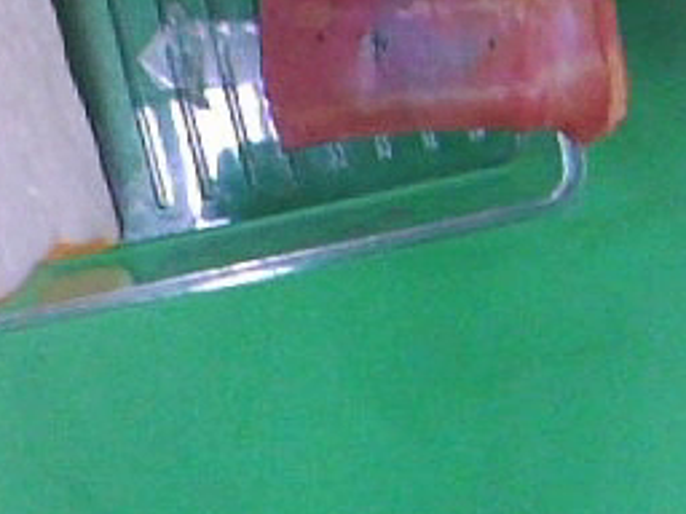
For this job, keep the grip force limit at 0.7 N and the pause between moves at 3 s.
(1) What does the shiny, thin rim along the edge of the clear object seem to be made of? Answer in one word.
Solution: Plastic
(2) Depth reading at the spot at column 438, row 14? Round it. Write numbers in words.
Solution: Thirty centimetres.
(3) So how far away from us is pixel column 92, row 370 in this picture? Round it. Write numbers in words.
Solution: Thirty-two centimetres.
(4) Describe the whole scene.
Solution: A clear, shallow container with a ridged base and a shiny rim sits on a plain green surface. A reddish item lies over its upper right part, and a pale whitish object is at the left edge. The picture is blurry, and the lower half is mostly empty green surface.
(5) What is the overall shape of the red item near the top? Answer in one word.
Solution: Rectangular
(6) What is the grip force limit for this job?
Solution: The grip force limit is 0.7 N.
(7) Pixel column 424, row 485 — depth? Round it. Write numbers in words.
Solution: Thirty-three centimetres.
